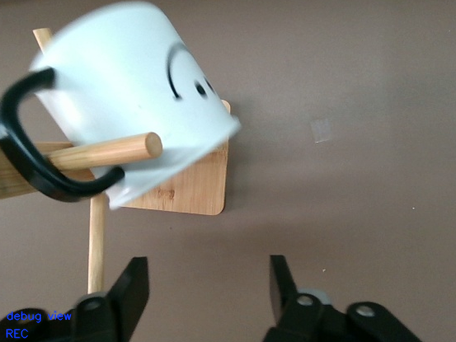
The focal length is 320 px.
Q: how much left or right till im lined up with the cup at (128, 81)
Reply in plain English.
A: To line the gripper up with the cup at (128, 81), it needs to move 1.4 inches left.
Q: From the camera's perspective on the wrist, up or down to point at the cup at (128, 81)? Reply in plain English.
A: For pointing at the cup at (128, 81), the required shift in the wrist image is up.
